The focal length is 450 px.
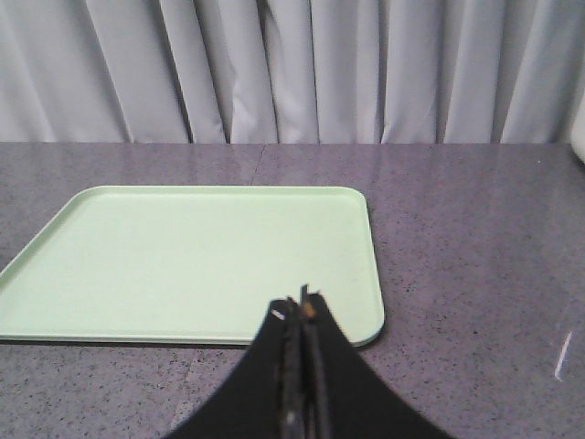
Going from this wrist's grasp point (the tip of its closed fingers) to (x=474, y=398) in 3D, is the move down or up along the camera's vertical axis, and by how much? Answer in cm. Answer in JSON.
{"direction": "down", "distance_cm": 10.7}

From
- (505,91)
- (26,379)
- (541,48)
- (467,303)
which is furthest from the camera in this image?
(505,91)

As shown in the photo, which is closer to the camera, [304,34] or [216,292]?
[216,292]

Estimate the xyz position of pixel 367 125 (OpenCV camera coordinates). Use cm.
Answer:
(12.8, -13.6, 73.5)

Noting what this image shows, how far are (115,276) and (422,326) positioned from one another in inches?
11.92

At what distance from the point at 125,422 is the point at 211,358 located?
0.076 metres

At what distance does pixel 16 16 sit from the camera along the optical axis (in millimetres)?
690

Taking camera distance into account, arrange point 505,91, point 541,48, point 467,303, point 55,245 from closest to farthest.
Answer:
1. point 467,303
2. point 55,245
3. point 541,48
4. point 505,91

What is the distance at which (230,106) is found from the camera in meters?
0.755

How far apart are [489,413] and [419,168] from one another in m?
0.401

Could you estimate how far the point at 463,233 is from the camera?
516 mm

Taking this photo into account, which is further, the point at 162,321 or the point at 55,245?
the point at 55,245

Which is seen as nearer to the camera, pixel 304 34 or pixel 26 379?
pixel 26 379

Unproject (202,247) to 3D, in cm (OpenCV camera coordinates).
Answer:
(-9.6, 4.3, 49.8)

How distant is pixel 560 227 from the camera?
0.521 metres

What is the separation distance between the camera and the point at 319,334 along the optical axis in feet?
0.301

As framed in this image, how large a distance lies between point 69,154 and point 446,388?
0.671 meters

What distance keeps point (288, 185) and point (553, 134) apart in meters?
0.439

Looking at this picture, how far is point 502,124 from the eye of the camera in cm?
72.2

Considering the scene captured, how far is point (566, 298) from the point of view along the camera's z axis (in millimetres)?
421

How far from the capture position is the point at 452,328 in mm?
393

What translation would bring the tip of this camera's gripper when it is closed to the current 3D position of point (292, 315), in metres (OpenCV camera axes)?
(-0.002, -0.008, -0.016)

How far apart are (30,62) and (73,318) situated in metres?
0.508

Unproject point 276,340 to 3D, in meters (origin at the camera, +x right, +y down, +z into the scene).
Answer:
(-0.003, 0.026, 0.090)

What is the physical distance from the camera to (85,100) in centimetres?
75.5

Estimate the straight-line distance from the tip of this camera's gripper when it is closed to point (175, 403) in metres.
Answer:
0.264

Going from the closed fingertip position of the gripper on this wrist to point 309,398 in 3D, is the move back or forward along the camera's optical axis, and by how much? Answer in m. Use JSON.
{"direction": "back", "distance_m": 0.030}
